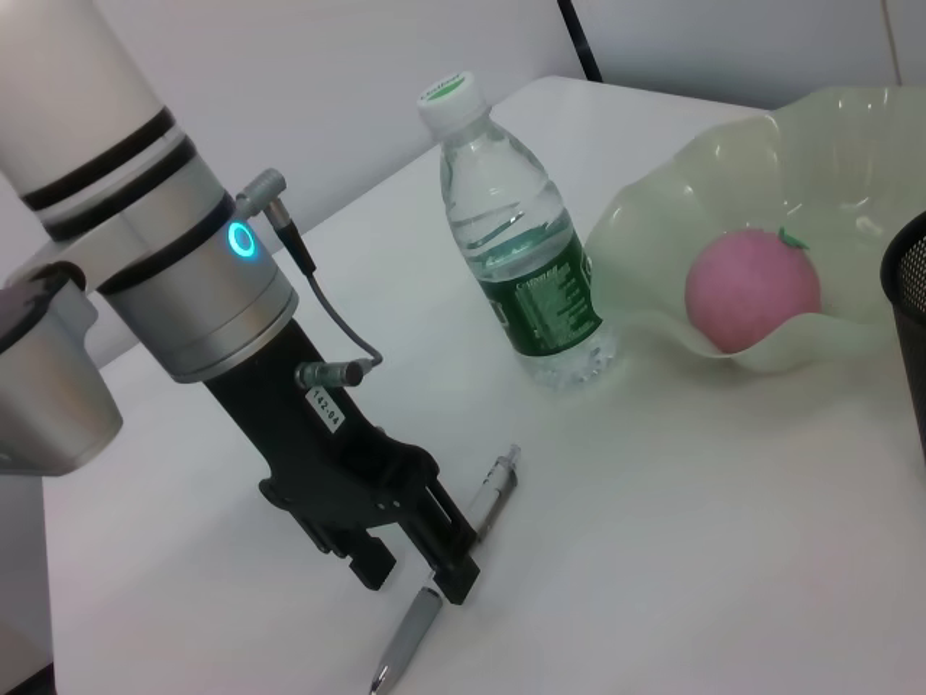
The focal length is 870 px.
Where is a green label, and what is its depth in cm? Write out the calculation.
Location: (544, 312)
Edge pixels: (504, 326), (589, 281)
Size in the image = √((589 − 504)² + (326 − 281)²) = 96 px
Actual size ≈ 5.2 cm
Distance from the camera = focal length × actual size ÷ size in the image = 870 × 5.2 ÷ 96 = 47.1 cm
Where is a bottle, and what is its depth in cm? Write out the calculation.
Location: (518, 245)
Edge pixels: (439, 81), (588, 379)
Size in the image = √((588 − 439)² + (379 − 81)²) = 333 px
Actual size ≈ 17.8 cm
Distance from the camera = focal length × actual size ÷ size in the image = 870 × 17.8 ÷ 333 = 46.5 cm
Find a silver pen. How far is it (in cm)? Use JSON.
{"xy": [499, 484], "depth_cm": 44.8}
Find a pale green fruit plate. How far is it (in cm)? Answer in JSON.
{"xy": [828, 167], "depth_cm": 50.3}
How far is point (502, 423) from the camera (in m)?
0.496
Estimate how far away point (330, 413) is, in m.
0.351
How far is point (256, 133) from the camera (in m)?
0.815
